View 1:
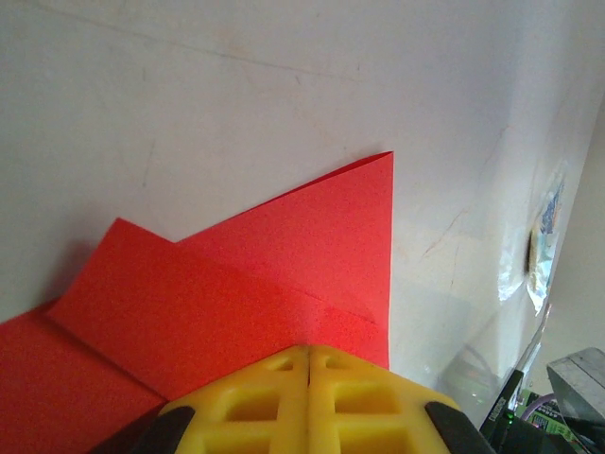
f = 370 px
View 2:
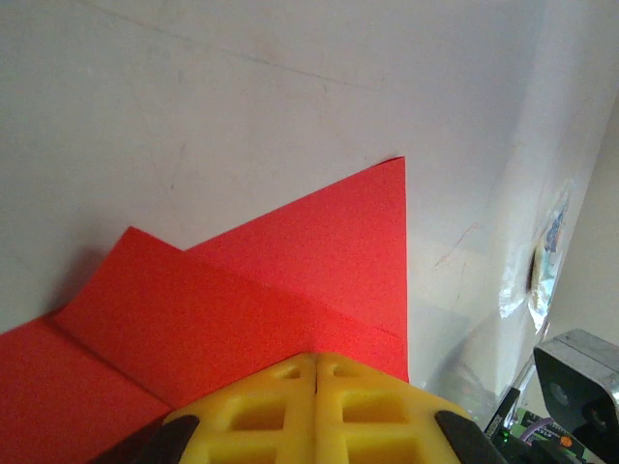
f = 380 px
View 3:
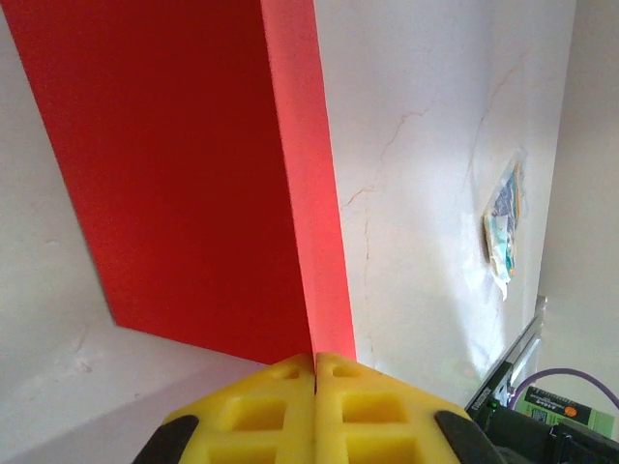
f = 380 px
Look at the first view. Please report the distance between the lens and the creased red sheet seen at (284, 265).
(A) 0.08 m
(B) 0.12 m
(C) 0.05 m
(A) 0.08 m
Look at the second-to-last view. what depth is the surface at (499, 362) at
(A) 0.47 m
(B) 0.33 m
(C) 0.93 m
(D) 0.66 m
(B) 0.33 m
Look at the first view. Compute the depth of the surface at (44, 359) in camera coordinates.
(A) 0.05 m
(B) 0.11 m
(A) 0.05 m
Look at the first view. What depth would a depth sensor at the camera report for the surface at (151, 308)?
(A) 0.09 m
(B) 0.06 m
(B) 0.06 m
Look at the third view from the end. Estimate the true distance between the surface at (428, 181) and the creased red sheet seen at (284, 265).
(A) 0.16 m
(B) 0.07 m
(B) 0.07 m
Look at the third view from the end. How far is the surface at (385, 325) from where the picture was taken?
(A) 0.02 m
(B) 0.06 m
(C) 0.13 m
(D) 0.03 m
(C) 0.13 m
